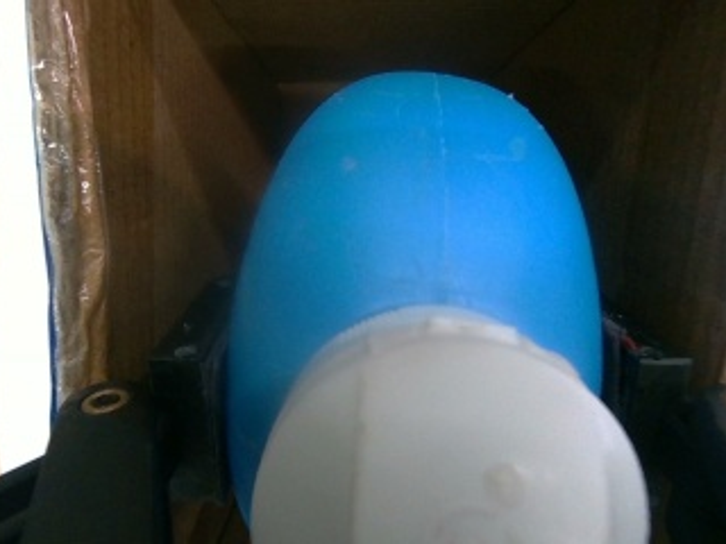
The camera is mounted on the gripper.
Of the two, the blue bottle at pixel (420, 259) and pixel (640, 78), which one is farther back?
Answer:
Pixel (640, 78)
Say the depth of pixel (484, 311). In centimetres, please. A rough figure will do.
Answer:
Around 7cm
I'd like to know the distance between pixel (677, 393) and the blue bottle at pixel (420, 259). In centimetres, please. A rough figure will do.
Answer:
Around 4cm
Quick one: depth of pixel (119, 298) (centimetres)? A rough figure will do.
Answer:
Around 8cm
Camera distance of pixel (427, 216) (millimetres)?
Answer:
Around 68mm
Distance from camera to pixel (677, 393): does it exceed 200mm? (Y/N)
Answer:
N
